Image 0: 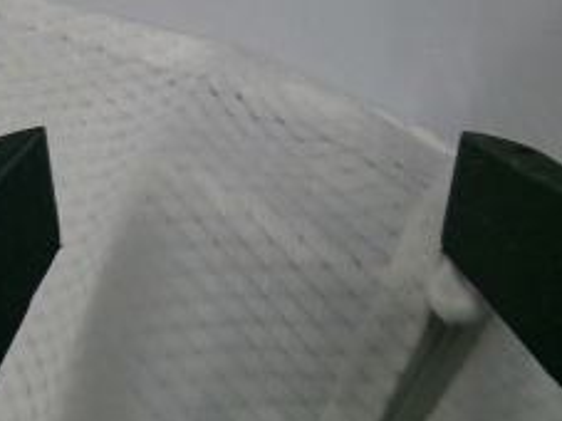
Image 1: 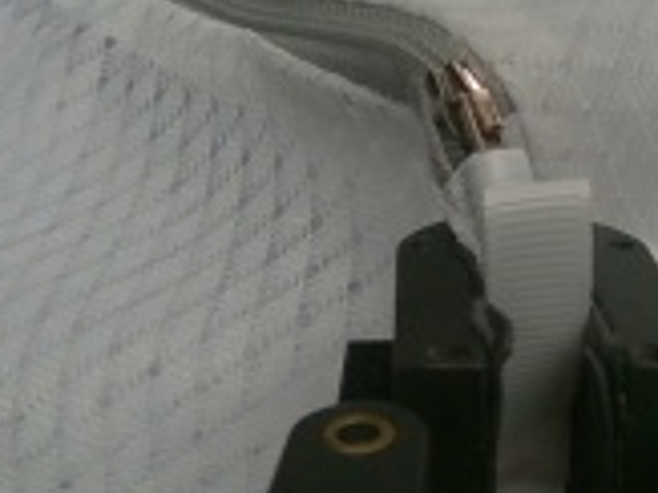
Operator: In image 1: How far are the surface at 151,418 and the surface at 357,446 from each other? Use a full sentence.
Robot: The surface at 357,446 lies at a distance from the surface at 151,418 of about 61 mm.
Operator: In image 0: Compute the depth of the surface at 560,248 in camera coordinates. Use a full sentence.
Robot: The surface at 560,248 appears at a camera distance of 85 mm.
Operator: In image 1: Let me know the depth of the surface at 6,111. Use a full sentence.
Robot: By my estimate, the surface at 6,111 is 168 mm from the camera.
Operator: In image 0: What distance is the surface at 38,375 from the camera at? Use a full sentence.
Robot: The surface at 38,375 has a depth from the camera of 140 mm.
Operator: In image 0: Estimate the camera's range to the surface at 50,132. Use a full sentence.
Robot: The surface at 50,132 appears at a camera distance of 158 mm.
